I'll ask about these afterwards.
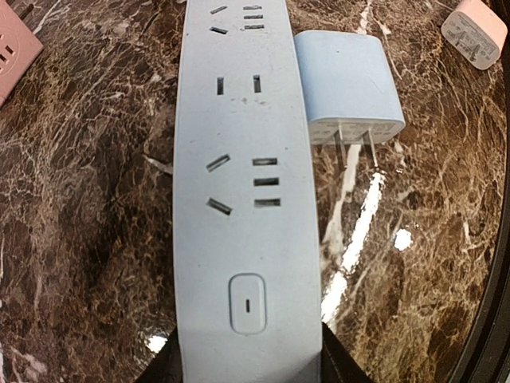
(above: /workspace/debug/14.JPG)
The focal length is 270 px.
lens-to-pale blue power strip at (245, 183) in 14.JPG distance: 0.082 m
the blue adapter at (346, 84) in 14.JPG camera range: 0.091 m
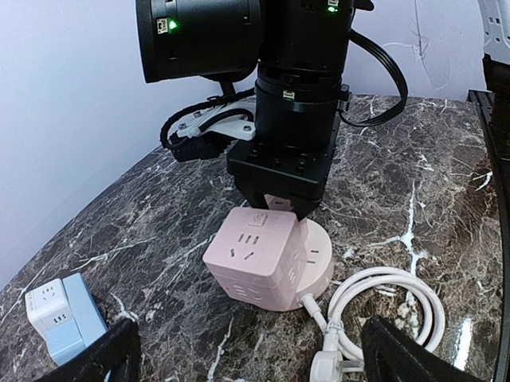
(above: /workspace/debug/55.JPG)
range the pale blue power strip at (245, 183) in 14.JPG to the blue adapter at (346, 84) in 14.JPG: 0.054 m
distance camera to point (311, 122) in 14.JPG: 0.093 m
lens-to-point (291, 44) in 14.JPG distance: 0.093 m
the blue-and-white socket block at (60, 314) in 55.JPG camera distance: 0.239 m
